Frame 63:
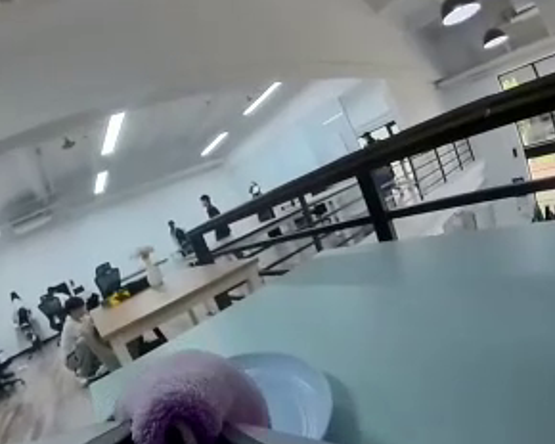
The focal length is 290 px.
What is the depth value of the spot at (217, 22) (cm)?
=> approx. 285.6 cm
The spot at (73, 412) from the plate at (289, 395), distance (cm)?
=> approx. 261.8 cm
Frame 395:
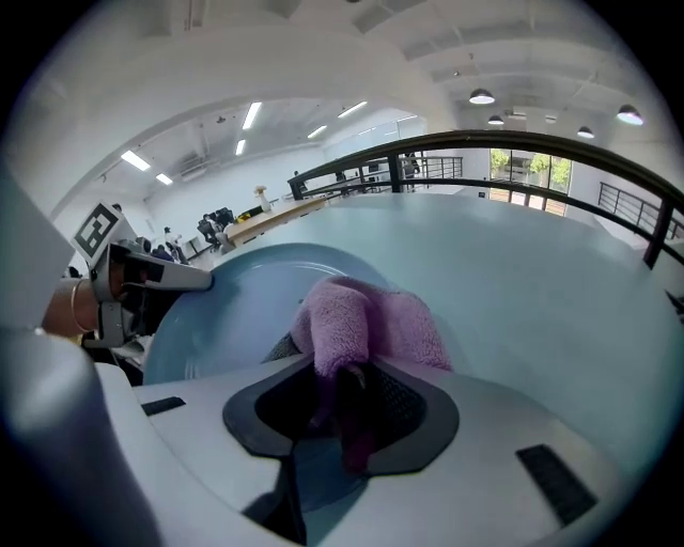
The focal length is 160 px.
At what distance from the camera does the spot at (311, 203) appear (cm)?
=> approx. 118.8 cm
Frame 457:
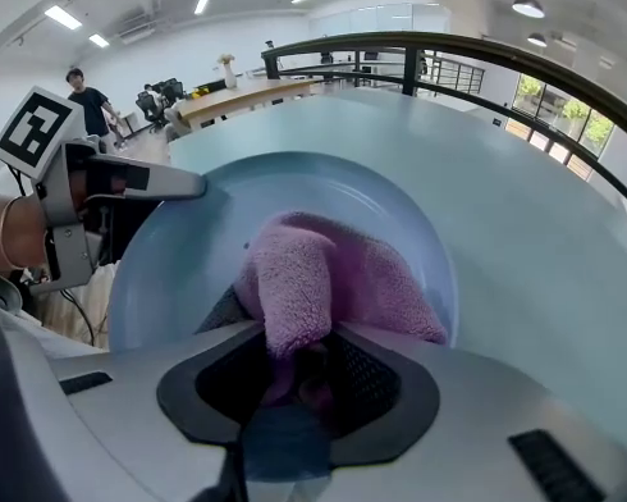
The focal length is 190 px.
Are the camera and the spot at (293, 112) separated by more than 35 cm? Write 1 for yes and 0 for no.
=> 1
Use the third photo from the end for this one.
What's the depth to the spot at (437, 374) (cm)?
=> approx. 28.3 cm
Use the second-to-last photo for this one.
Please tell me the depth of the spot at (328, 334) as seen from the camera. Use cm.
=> approx. 8.7 cm
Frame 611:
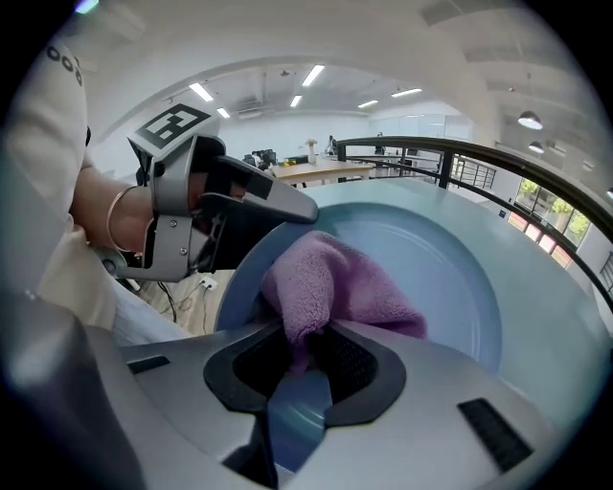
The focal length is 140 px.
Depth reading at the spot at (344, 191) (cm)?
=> approx. 51.4 cm
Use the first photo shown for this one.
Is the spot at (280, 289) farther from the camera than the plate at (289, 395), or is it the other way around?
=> the spot at (280, 289)
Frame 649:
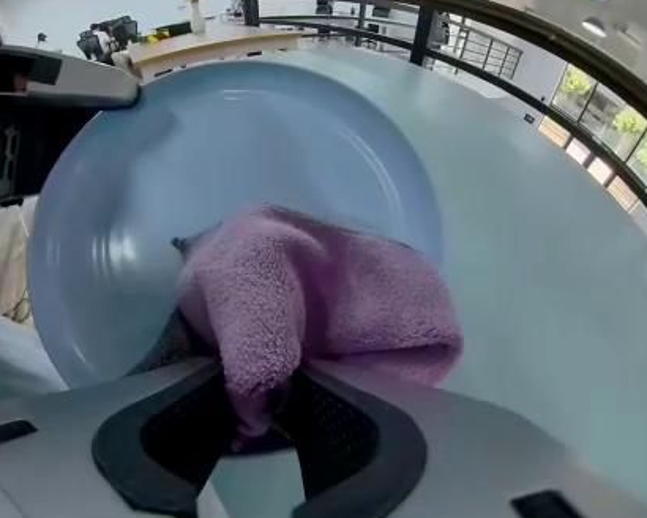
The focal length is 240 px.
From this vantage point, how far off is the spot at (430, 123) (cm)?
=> approx. 34.6 cm
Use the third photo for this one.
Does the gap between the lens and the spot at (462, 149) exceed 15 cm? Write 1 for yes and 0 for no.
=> 1
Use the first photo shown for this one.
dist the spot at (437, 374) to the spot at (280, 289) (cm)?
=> approx. 47.6 cm
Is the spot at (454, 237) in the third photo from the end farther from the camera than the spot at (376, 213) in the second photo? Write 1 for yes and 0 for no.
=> 0
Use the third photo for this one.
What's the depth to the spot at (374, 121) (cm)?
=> approx. 37.9 cm
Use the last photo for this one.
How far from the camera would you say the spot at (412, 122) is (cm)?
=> approx. 33.8 cm
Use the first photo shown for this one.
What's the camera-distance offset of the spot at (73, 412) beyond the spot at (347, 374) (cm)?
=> approx. 136.7 cm
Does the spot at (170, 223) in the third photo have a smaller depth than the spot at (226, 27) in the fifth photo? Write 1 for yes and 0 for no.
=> 1
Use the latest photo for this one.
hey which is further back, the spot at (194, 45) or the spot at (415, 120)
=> the spot at (194, 45)
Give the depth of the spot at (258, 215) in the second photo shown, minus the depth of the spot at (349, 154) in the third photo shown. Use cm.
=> 124.5 cm
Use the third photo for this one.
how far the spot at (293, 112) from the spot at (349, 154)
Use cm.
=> approx. 30.0 cm
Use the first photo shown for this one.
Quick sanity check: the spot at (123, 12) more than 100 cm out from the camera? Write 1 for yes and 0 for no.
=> 1
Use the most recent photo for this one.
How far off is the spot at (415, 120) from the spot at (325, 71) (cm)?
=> approx. 25.2 cm
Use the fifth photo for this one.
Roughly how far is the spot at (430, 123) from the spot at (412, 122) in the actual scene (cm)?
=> approx. 3.3 cm
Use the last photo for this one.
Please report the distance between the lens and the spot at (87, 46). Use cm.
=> approx. 194.3 cm
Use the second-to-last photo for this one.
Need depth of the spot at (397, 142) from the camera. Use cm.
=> approx. 86.8 cm
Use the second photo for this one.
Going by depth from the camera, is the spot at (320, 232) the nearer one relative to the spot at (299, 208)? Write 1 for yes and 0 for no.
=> 1
